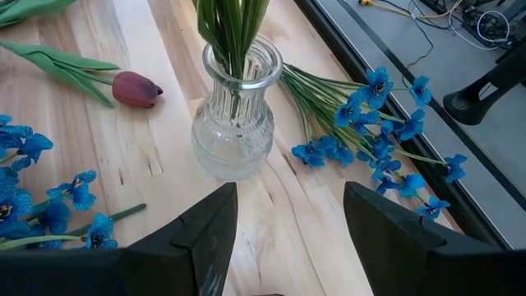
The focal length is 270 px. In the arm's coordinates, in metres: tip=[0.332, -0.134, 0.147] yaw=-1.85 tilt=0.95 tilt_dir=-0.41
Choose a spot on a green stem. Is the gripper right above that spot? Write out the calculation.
Green stem: at (13, 243)
Going straight down, the gripper lands at: (246, 263)
Error right in the image ≈ -0.162 m
Error up in the image ≈ -0.001 m
Image right, in the arm's axes = (cos(yaw), sin(yaw)) = (cos(-1.85), sin(-1.85)) = (-0.276, -0.961)
Image up, in the arm's axes = (-sin(yaw), cos(yaw)) = (0.961, -0.276)
Move = error right * image right + error up * image up = -0.162 * (-0.276, -0.961) + (-0.001) * (0.961, -0.276) = (0.044, 0.156) m
Target = tip + move = (0.332, -0.134) + (0.044, 0.156) = (0.376, 0.022) m
Length of the move = sqrt(0.044^2 + 0.156^2) = 0.162 m
Lined up (within 0.02 m)? 0.162 >= 0.02, so no
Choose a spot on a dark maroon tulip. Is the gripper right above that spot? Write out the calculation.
Dark maroon tulip: at (136, 91)
Going straight down, the gripper lands at: (246, 263)
Error right in the image ≈ -0.127 m
Error up in the image ≈ 0.156 m
Image right, in the arm's axes = (cos(yaw), sin(yaw)) = (cos(-1.85), sin(-1.85)) = (-0.276, -0.961)
Image up, in the arm's axes = (-sin(yaw), cos(yaw)) = (0.961, -0.276)
Move = error right * image right + error up * image up = -0.127 * (-0.276, -0.961) + 0.156 * (0.961, -0.276) = (0.185, 0.079) m
Target = tip + move = (0.332, -0.134) + (0.185, 0.079) = (0.517, -0.055) m
Length of the move = sqrt(0.185^2 + 0.079^2) = 0.201 m
Lined up (within 0.02 m)? 0.201 >= 0.02, so no
